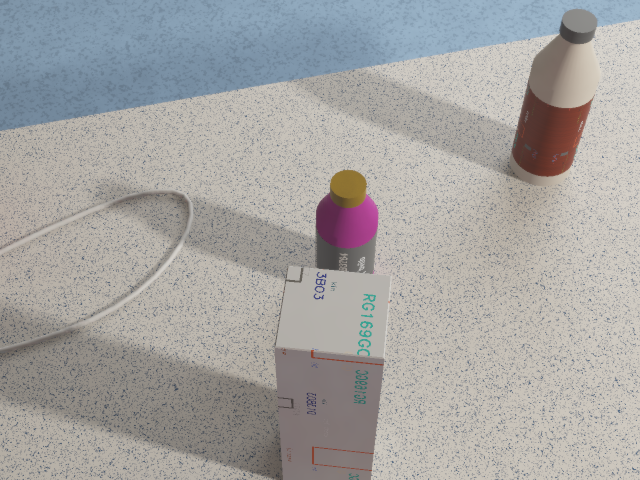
Which has the larger distance to the camera, the box at <330, 371> or pixel <417, 148>? pixel <417, 148>
Given pixel <372, 431> and pixel <588, 80>, return the one closer to the camera. pixel <372, 431>
Check whether the distance from the camera to the bottle at <557, 102> is below 60 inches. yes
Checking: how far is pixel <362, 191> from my camera right now in inches? 32.4 inches
